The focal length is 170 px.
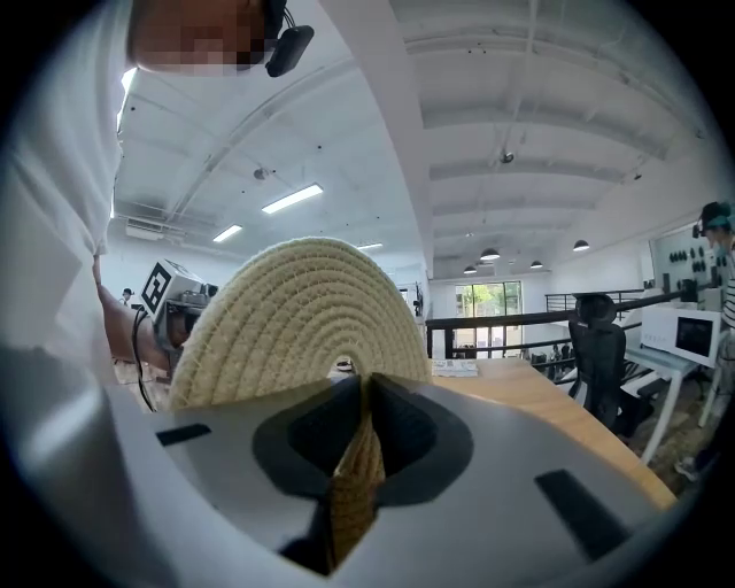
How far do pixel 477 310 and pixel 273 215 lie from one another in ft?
26.186

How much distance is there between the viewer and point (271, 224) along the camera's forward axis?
4.609 metres

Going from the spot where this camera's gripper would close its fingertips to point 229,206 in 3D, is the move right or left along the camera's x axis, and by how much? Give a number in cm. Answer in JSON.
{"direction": "left", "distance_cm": 331.0}

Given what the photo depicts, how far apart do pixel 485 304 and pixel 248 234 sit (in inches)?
364.26

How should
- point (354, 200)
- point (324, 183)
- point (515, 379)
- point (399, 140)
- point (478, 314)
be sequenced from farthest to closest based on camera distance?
point (478, 314)
point (354, 200)
point (324, 183)
point (399, 140)
point (515, 379)

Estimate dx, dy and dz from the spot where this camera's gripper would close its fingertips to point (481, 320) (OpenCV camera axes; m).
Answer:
(0.846, 0.162, 1.020)

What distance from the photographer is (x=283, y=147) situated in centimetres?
210.2

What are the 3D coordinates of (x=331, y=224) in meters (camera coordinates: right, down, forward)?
(-1.075, -2.040, 5.031)

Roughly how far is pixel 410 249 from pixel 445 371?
5.506 metres

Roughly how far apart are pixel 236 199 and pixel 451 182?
4.788m

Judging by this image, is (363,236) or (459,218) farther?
(363,236)

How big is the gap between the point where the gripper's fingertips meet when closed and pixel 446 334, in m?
1.303

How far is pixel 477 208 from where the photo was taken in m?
3.935

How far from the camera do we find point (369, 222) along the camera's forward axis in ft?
16.667

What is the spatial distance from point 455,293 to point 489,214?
11.690 ft

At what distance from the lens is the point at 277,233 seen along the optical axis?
17.107ft

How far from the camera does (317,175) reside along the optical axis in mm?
2908

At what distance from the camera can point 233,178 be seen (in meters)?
2.490

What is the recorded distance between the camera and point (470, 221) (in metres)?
4.580

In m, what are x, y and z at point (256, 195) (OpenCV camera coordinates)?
(-2.444, -2.132, 3.203)

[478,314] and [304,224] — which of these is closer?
[304,224]

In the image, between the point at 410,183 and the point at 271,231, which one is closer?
the point at 410,183

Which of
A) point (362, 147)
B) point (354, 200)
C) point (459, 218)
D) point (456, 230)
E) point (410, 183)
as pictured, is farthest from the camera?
point (456, 230)

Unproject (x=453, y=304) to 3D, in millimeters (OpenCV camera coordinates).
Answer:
(3602, 556, 6812)

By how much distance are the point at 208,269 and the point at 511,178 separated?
8117mm

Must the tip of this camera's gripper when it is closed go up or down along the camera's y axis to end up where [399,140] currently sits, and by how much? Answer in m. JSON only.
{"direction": "up", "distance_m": 0.984}

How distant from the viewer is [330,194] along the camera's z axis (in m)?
3.589
